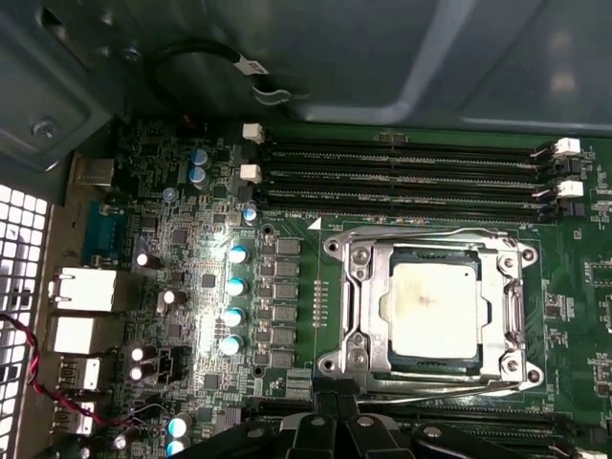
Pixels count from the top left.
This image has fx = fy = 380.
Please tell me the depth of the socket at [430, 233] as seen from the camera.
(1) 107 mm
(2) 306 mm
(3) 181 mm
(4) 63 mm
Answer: 3
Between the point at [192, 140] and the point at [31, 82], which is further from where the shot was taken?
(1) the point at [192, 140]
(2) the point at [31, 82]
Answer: 1
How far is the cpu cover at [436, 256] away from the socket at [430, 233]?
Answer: 11 mm
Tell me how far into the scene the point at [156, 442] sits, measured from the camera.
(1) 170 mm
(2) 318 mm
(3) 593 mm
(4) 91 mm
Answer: 1
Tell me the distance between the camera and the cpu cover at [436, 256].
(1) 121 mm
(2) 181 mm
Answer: 2
